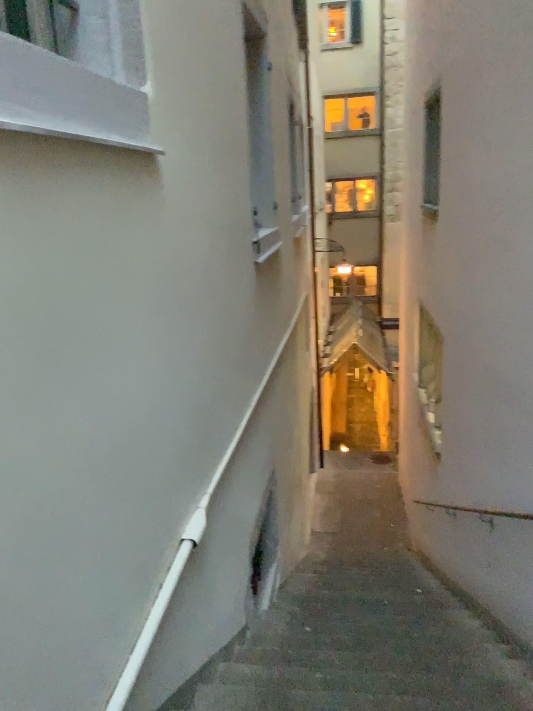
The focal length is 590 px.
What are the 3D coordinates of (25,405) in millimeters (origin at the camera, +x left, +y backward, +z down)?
(528, -1293, 127)

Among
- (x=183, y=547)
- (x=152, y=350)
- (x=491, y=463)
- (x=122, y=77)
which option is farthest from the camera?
(x=491, y=463)

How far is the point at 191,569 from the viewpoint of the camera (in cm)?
266

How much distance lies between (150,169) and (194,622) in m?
1.98

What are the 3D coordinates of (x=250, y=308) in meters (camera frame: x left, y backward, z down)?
(0.11, -4.19, -0.28)

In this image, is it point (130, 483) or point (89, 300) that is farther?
point (130, 483)

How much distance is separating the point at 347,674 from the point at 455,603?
180cm

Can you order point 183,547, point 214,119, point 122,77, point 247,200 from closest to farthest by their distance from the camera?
point 122,77 → point 183,547 → point 214,119 → point 247,200

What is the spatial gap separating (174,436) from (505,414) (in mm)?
2282

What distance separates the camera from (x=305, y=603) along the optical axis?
4297 millimetres

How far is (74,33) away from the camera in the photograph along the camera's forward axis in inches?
70.1

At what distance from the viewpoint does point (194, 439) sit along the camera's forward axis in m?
2.71

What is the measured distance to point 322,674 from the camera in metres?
2.90

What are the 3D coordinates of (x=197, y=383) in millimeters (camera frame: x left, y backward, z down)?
(317, -2740, 165)

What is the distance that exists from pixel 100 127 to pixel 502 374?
2959mm

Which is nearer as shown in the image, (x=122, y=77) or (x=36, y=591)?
(x=36, y=591)

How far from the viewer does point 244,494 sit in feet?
12.3

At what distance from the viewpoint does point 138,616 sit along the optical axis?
1982mm

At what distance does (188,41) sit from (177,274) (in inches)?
44.5

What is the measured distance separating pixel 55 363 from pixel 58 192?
418 millimetres

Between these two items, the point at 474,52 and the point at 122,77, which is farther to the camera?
the point at 474,52

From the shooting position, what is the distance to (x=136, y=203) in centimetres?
198

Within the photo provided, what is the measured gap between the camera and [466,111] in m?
4.23
